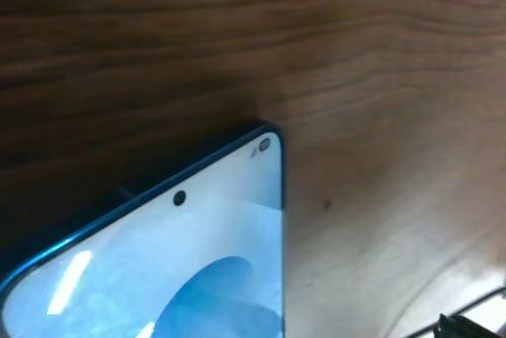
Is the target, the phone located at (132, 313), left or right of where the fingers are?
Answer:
Left.
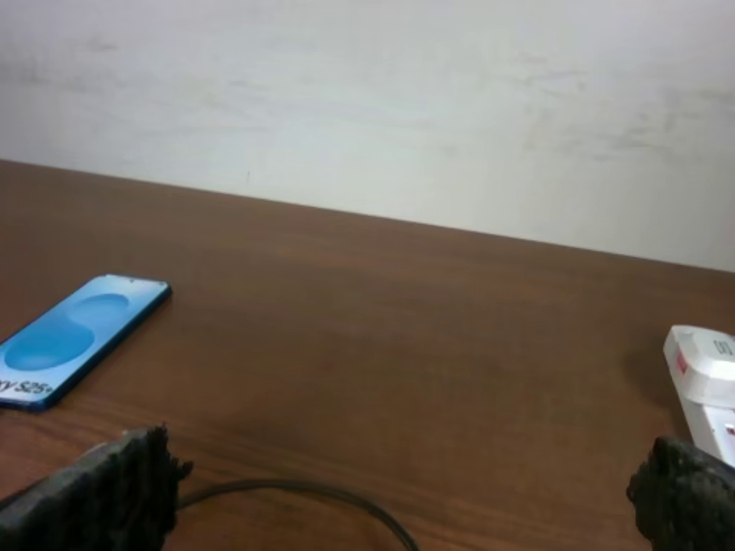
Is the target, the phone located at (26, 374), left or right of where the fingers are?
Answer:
Left.
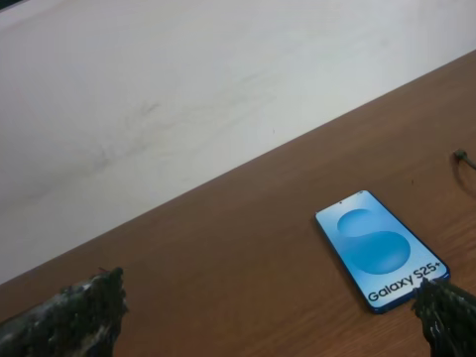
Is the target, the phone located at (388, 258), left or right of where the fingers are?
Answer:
Right.
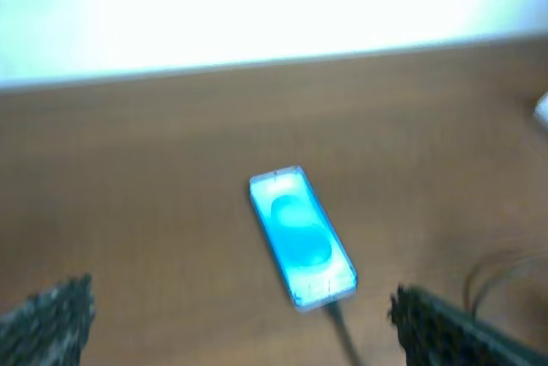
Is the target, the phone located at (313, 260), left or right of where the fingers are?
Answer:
Right.
